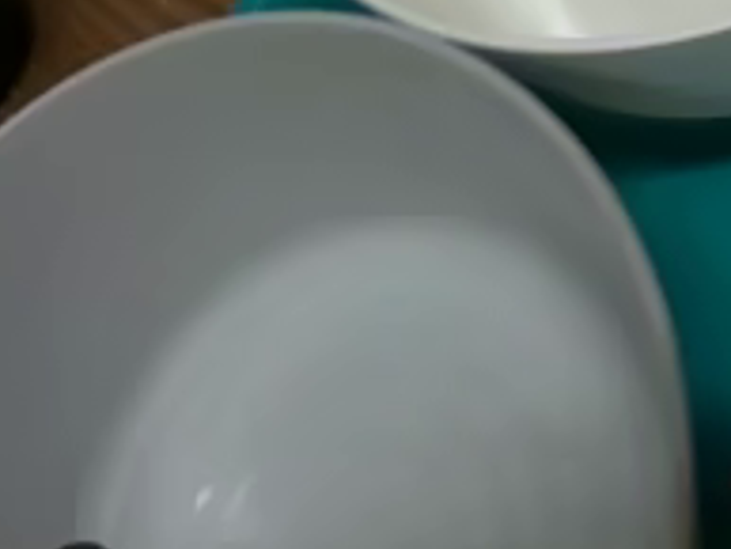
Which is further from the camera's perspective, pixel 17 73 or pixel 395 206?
pixel 17 73

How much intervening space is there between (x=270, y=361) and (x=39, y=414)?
3.2 cm

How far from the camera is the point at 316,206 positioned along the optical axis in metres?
0.182

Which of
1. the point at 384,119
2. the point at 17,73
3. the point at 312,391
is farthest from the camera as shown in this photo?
the point at 17,73

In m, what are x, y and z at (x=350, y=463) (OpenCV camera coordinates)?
(-0.001, 0.027, 0.182)

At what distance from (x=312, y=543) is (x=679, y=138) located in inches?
3.07

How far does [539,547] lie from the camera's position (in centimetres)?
16.4

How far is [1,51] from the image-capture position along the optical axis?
243mm

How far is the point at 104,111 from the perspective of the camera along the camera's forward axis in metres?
0.171

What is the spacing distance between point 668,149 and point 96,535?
100 mm

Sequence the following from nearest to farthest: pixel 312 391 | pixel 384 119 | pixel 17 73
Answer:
pixel 384 119, pixel 312 391, pixel 17 73

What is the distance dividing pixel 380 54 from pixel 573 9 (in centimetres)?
4.8

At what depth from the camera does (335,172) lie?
17.6 centimetres

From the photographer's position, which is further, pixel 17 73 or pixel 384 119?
pixel 17 73

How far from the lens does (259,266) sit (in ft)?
0.624

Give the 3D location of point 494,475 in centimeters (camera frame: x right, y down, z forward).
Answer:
(1.8, 2.7, 17.0)

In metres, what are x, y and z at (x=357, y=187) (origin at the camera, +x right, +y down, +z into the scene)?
(0.000, -0.013, 0.178)

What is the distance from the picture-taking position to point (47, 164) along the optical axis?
0.573ft

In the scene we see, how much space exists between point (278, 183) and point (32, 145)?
32mm

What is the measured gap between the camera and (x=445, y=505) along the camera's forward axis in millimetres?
173

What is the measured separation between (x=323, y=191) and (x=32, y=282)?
41 mm

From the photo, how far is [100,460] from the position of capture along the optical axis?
193mm
